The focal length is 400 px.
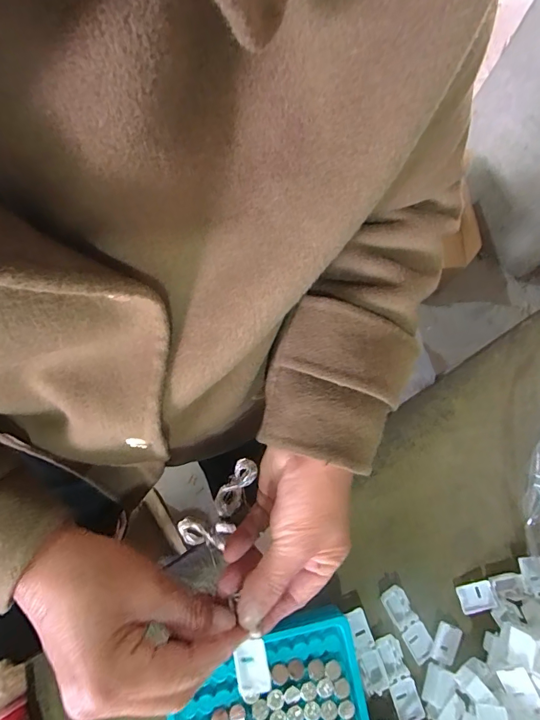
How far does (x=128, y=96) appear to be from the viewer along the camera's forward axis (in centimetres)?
11.4

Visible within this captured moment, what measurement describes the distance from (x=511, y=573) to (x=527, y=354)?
0.199 meters

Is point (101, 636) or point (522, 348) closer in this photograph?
point (101, 636)

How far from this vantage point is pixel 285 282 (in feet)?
0.605

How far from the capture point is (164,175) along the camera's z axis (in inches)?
5.66

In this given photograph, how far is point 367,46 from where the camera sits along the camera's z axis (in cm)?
13.9

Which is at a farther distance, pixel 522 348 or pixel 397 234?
pixel 522 348

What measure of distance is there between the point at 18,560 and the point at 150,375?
121 mm

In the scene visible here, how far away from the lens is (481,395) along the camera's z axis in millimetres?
376

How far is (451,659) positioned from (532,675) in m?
0.054

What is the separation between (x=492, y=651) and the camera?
30.1 centimetres

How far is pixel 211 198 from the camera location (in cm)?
17.4

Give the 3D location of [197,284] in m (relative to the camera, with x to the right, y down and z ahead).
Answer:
(-0.037, -0.038, 0.204)

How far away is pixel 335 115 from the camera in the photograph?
0.500 feet

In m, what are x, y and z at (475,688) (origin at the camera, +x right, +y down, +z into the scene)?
(0.140, 0.224, 0.275)

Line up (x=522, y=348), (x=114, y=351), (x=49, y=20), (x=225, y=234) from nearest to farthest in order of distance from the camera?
(x=49, y=20), (x=225, y=234), (x=114, y=351), (x=522, y=348)

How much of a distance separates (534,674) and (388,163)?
1.102 feet

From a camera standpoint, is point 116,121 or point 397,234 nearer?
point 116,121

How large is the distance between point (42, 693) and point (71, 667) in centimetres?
13.5

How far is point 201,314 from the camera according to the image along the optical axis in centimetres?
20.7

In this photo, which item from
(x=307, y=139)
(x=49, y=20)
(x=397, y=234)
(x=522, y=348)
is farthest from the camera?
(x=522, y=348)

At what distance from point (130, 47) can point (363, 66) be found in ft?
0.268

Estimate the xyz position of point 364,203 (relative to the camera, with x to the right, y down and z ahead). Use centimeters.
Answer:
(3.9, -6.5, 16.7)
